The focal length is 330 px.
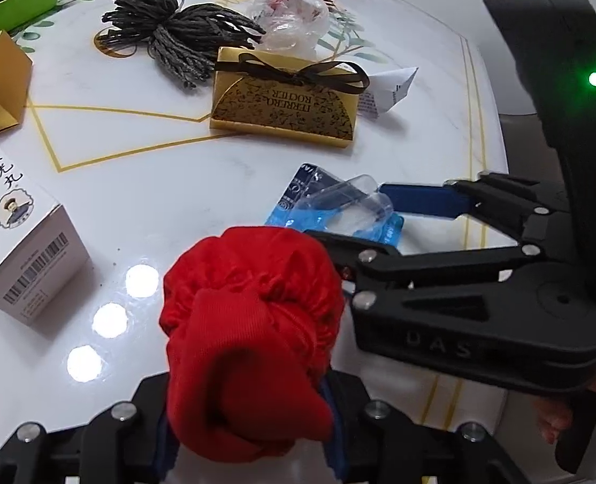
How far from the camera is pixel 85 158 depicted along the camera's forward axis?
162mm

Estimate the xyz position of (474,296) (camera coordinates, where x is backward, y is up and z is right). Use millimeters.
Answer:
(-83, -14, 51)

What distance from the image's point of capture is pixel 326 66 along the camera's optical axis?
0.622 ft

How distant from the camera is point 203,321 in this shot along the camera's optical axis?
0.069m

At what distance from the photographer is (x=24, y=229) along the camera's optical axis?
0.087 m

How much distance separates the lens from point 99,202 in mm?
152

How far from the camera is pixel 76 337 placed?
0.384 ft

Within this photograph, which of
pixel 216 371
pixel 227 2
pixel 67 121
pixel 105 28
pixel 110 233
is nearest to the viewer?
pixel 216 371

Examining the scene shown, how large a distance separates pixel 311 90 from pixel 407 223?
108 millimetres

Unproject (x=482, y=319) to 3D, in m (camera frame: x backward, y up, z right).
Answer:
(-0.079, -0.020, 0.052)

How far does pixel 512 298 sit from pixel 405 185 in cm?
11.6

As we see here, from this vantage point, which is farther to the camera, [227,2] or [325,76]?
[227,2]

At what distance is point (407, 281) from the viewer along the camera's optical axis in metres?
0.109

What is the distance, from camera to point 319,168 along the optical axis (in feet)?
0.655

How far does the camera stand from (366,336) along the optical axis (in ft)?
0.313

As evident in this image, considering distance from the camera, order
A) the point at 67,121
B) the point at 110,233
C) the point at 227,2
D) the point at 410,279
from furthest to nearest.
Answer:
the point at 227,2
the point at 67,121
the point at 110,233
the point at 410,279

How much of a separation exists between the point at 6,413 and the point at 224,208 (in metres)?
0.155

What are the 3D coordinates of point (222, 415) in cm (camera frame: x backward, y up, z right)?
(-7.1, -4.3, -1.8)

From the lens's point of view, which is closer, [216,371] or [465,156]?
[216,371]

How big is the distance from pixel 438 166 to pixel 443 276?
0.195 m

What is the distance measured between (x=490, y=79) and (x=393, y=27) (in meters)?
0.495

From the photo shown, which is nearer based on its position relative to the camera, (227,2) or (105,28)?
(105,28)

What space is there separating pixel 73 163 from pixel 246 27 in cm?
15.4
